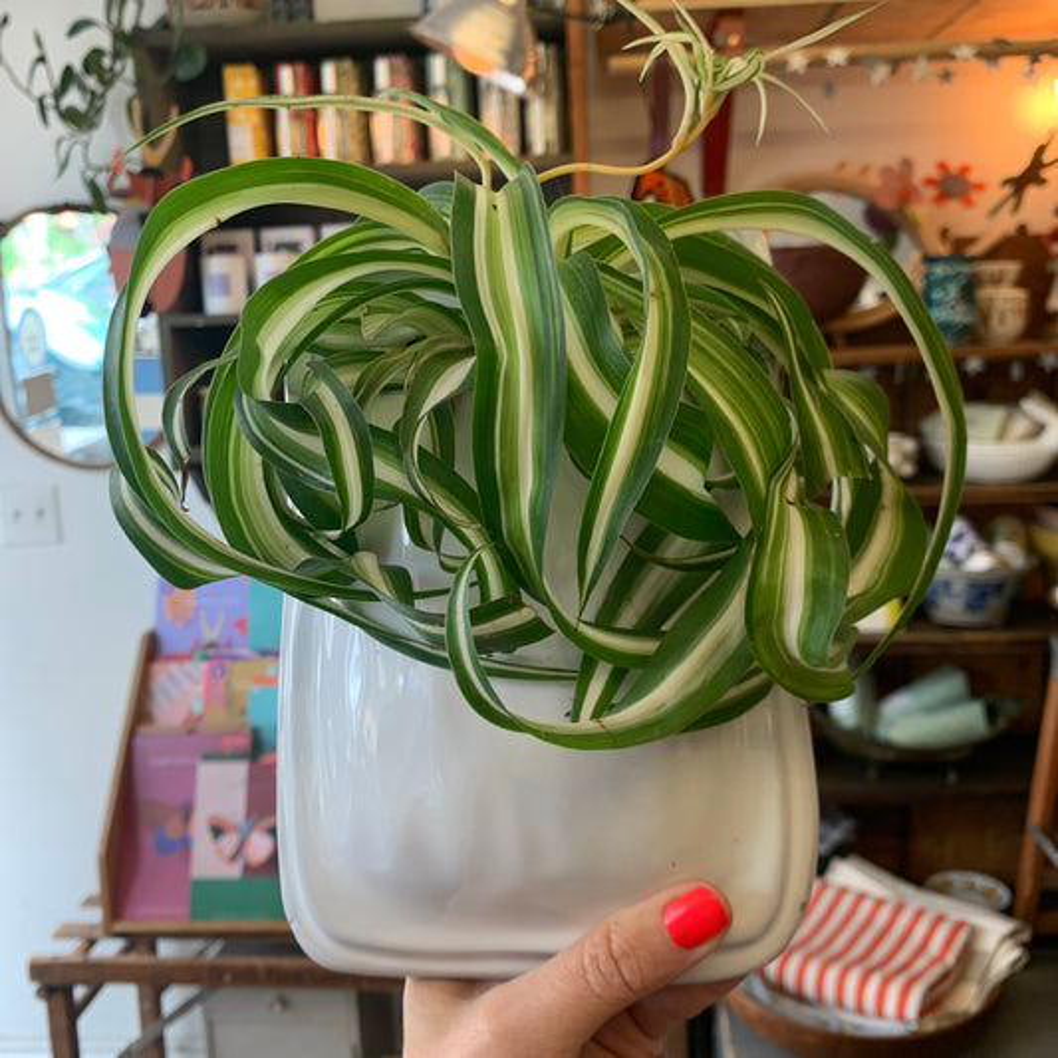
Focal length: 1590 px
- Estimate the distance from the camera to point x=667, y=610.
(A) 14.4 cm (B) 25.1 cm (C) 44.0 cm (D) 77.1 cm
- (D)
- Estimate the distance from the camera to point x=18, y=632.
(A) 89.2 cm (B) 176.5 cm
- (B)
- Estimate the distance from the camera to the red and white striped towel.
(A) 276.7 cm (B) 34.9 cm (C) 69.6 cm (D) 138.8 cm
- (D)
- Estimate the distance from the camera to the colorful printed card located at x=163, y=818.
(A) 150.9 cm (B) 82.8 cm (C) 275.2 cm
- (A)
- Estimate the distance from the camera to point x=741, y=213.
(A) 76.1 cm (B) 156.9 cm
- (A)
- Estimate the distance from the camera to point x=600, y=677.
(A) 127.5 cm (B) 213.5 cm (C) 76.1 cm
- (C)
- Say how far the colorful printed card located at x=163, y=818 is from the red and white striped towel located at x=872, y=953.
(A) 66.4 cm (B) 40.1 cm (C) 109.7 cm
- (A)
